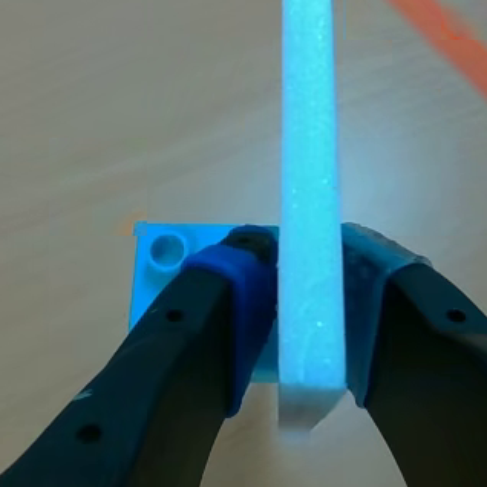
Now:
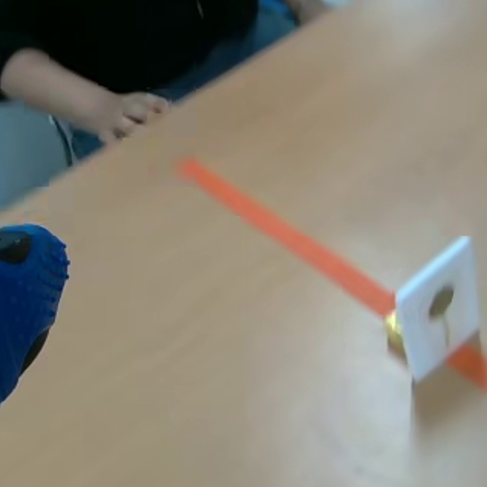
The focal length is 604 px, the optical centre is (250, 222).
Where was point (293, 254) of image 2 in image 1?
[446, 56]
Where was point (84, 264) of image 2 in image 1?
out of view
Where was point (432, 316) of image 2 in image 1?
out of view
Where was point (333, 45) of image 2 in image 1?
out of view
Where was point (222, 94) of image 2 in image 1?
out of view
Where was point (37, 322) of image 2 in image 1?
on the gripper
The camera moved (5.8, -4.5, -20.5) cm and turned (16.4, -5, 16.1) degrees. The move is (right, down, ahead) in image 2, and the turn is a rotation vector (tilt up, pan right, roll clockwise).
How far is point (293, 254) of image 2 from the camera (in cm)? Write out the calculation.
Same point in image 1: (446, 56)
Lens distortion: small
Corrected for the turn = (446, 56) rotated by (-16.4, 5, -16.1) degrees = (465, 175)
Parallax in x = 465 - 293 = 172 px
Pixels from centre = 465 - 250 = 215 px
Depth = (focal length · move right - pixels from centre · move ahead) / parallax = (604 · 5.8 - 215 · (-20.5)) / 172 = (3503.2 - (-4407.5)) / 172 = 7910.7 / 172 = 46.0 cm
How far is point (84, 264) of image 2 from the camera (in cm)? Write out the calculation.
Same point in image 1: out of view, so can't triangulate
Estimated depth ≈ 50.5 cm
